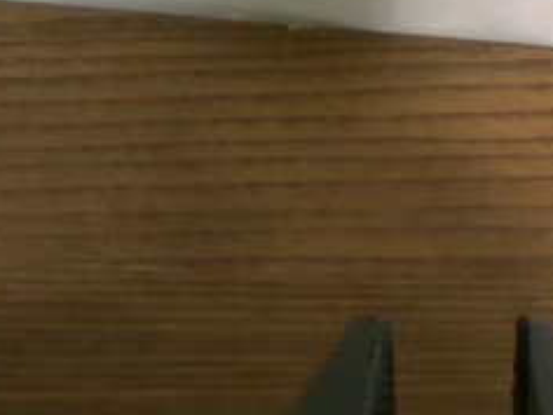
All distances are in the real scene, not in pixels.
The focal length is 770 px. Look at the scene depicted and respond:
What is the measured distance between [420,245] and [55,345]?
0.102 meters

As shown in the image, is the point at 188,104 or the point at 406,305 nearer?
the point at 406,305

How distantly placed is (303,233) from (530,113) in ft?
0.282

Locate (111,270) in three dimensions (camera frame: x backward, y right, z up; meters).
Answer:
(-0.230, -0.044, -0.017)

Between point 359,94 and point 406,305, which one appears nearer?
point 406,305

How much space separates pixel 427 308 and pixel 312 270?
35 millimetres

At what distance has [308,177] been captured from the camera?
23.9cm

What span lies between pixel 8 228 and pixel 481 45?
157mm

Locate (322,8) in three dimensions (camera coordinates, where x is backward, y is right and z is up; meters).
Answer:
(-0.257, 0.015, 0.067)

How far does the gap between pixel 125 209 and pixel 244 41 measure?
2.67 inches

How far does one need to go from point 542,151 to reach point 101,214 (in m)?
0.135

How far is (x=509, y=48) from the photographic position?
0.256m

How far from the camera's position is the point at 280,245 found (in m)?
0.231

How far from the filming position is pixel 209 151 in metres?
0.244

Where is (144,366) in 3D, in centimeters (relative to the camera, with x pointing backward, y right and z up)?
(-21.9, -3.3, -4.1)

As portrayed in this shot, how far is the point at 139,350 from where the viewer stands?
8.69 inches

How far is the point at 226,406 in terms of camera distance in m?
0.213

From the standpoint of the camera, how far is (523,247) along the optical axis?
22.7 cm

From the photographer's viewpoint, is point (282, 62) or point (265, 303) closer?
point (265, 303)

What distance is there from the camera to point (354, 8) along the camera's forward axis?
255 mm

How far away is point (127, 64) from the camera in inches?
10.15
